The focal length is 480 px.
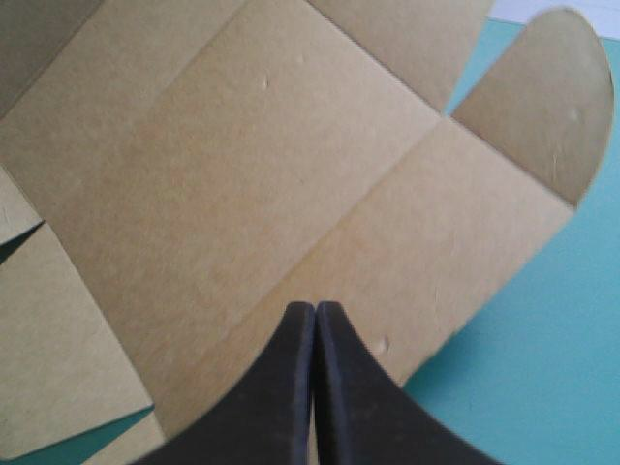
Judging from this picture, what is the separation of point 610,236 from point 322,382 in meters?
0.393

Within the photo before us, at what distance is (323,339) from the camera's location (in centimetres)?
9.9

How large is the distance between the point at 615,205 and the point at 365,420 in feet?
1.444

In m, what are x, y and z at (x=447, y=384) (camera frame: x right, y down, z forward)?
(0.093, 0.118, 0.326)

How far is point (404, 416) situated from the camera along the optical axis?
0.072 metres

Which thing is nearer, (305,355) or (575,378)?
(305,355)

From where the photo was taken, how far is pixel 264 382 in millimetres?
82

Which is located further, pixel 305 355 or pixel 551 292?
pixel 551 292

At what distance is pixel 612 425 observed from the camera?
1.010ft

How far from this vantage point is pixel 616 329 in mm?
348

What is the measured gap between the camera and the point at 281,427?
2.68 inches

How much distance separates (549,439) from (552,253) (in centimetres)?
14.6

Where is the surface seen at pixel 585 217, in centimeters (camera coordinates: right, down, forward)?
(23.7, 0.6, 41.4)

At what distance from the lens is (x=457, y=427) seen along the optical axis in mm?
308

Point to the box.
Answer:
(243,174)

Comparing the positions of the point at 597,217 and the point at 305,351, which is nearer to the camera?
the point at 305,351

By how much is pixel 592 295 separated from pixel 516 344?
0.079 meters

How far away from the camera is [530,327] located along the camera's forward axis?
346mm
